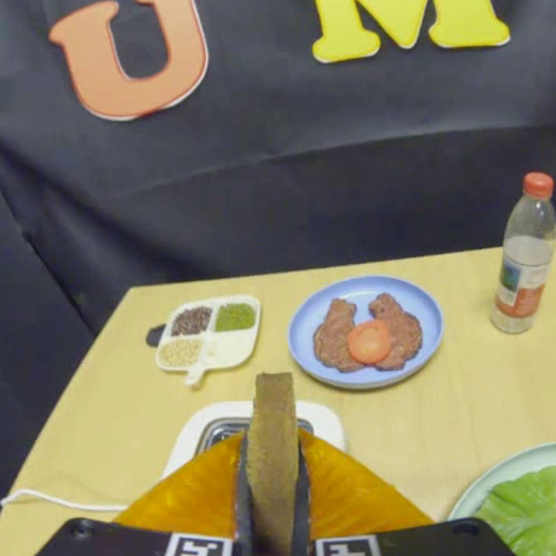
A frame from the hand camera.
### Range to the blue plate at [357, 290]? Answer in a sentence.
The camera depth at the blue plate at [357, 290] is 59 centimeters.

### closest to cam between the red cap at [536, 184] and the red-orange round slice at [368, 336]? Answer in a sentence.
Out of the red cap at [536, 184] and the red-orange round slice at [368, 336], closest to the camera is the red cap.

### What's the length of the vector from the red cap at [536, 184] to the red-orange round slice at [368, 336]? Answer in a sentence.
Measured point to point, the red cap at [536, 184] and the red-orange round slice at [368, 336] are 30 centimeters apart.

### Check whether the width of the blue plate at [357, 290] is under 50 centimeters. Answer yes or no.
yes

